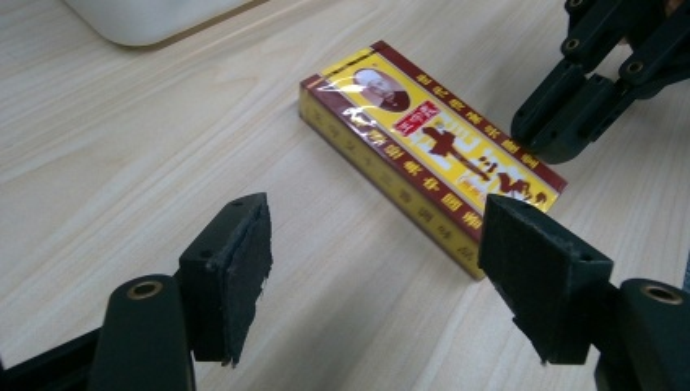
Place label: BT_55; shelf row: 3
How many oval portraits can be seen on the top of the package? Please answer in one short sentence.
There is one oval portrait on the top.
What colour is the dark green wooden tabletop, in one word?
Beige
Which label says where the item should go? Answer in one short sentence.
The item should go to the place labelled BT_55.
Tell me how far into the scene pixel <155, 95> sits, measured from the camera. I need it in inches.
~7.1 inches
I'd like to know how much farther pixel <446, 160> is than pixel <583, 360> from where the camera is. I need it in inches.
~3.3 inches
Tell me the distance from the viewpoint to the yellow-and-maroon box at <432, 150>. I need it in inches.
~6.2 inches
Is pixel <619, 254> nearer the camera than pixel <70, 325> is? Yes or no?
No
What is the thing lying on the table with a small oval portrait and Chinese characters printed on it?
A small rectangular packaged box
